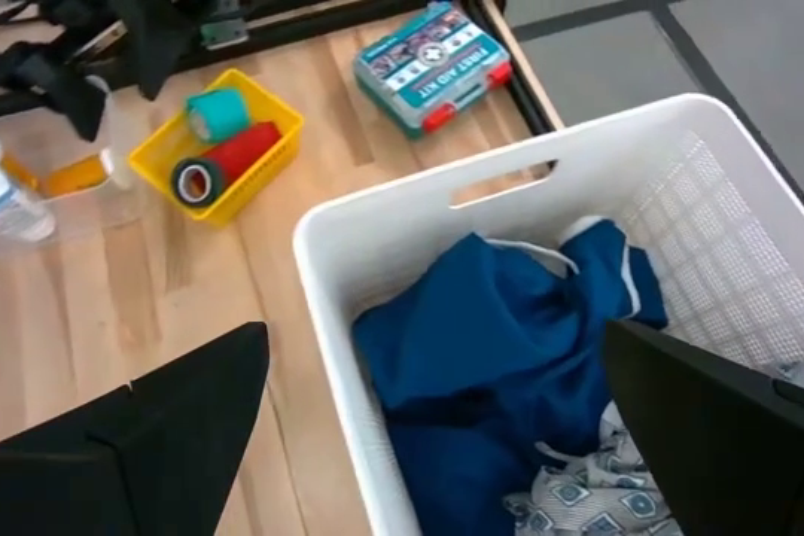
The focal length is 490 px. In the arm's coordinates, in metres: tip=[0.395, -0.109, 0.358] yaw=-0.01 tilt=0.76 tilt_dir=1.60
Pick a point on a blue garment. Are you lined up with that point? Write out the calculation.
Blue garment: pixel (478, 347)
Spot straight below the gripper: (431, 439)
Error right in the picture ≈ 0.031 m
Error up in the picture ≈ 0.049 m
Picture right, in the arm's axes = (cos(yaw), sin(yaw)) = (cos(-0.01), sin(-0.01)) = (1.000, -0.010)
Picture up, in the arm's axes = (-sin(yaw), cos(yaw)) = (0.010, 1.000)
Move = error right × picture right + error up × picture up = 0.031 × (1.000, -0.010) + 0.049 × (0.010, 1.000) = (0.031, 0.049) m
New position = tip + move = (0.395, -0.109) + (0.031, 0.049) = (0.426, -0.060) m
Length of the move = √(0.031² + 0.049²) = 0.058 m
Lined up (within 0.02 m)? 0.058 ≥ 0.02, so no
